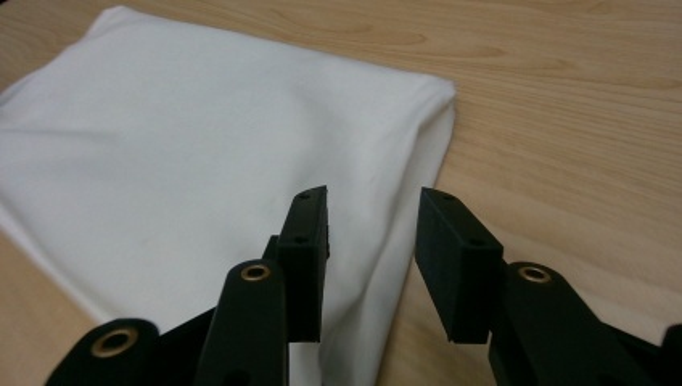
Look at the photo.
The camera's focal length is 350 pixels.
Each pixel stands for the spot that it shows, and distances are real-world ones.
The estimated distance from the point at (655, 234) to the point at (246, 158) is 18 cm.
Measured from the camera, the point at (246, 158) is 19 cm away.
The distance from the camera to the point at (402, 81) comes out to 19 cm.
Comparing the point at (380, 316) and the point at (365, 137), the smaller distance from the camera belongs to the point at (380, 316).
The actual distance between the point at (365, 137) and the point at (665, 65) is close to 16 cm.
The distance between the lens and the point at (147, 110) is 23 cm.
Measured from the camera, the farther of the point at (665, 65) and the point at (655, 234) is the point at (665, 65).
